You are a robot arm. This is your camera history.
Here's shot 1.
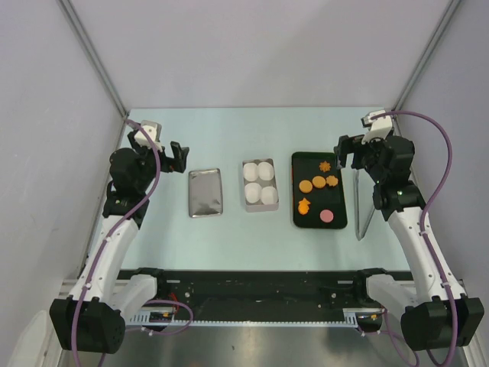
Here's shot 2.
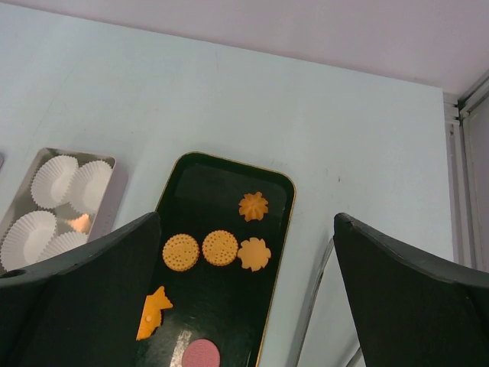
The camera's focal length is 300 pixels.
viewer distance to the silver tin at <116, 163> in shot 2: 16.1 inches.
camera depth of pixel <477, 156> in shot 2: 19.8 inches.
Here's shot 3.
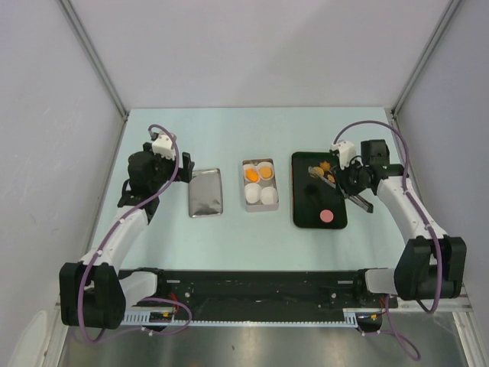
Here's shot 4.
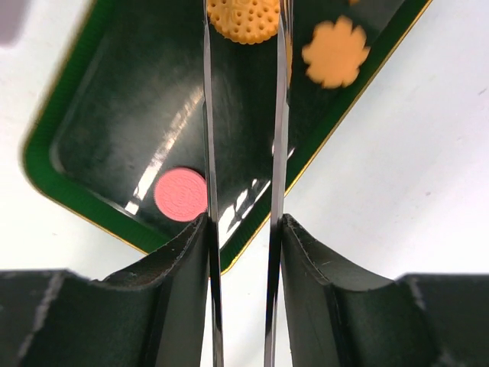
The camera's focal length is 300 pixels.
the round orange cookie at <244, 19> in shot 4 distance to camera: 7.7 inches.
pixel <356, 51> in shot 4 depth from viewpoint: 8.0 inches.
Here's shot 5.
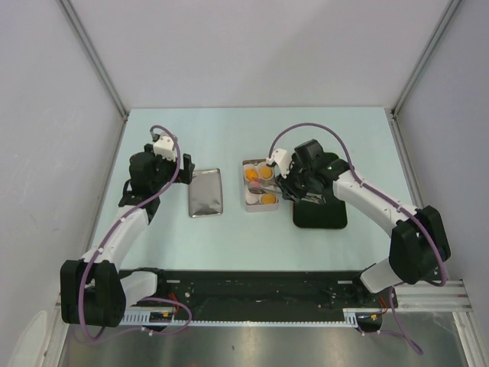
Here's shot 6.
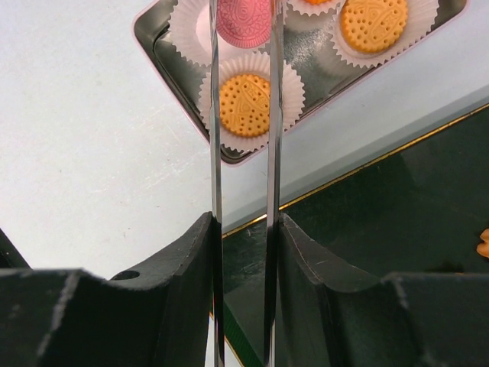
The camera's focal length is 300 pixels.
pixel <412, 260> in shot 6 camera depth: 10.5 inches.
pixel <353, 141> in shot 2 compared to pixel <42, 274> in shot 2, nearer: Pixel <42, 274> in shot 2.
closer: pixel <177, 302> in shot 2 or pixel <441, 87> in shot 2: Pixel <177, 302> in shot 2.
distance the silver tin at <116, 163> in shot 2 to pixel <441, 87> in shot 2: 22.8 inches.
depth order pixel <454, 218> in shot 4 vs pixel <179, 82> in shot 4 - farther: Pixel <454, 218> in shot 4.
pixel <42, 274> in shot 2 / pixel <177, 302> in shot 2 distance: 13.0 inches.
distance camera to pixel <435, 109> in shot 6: 9.6 inches.
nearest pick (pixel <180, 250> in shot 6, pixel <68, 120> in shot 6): Pixel <180, 250> in shot 6.
